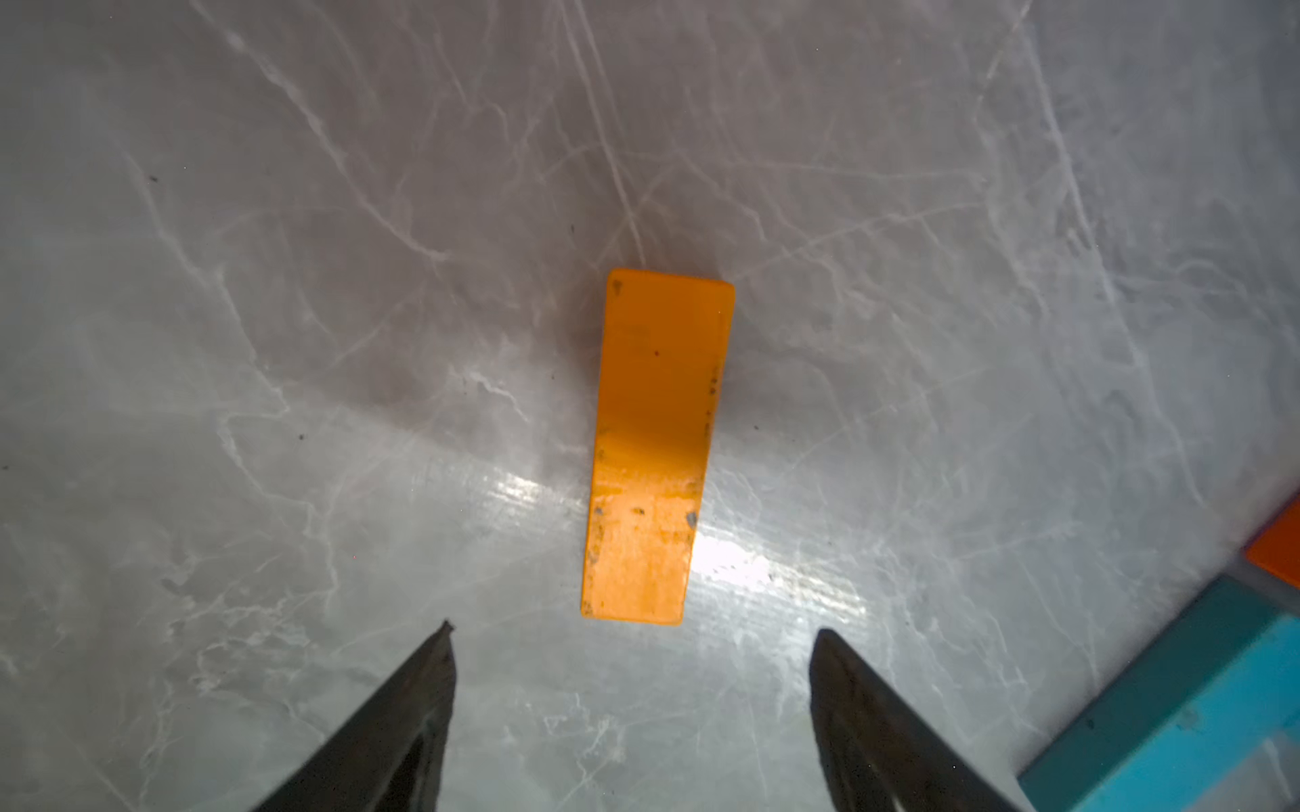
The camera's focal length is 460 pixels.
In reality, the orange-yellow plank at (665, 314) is 2.7 cm wide.
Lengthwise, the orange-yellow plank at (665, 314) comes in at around 8.6 cm.
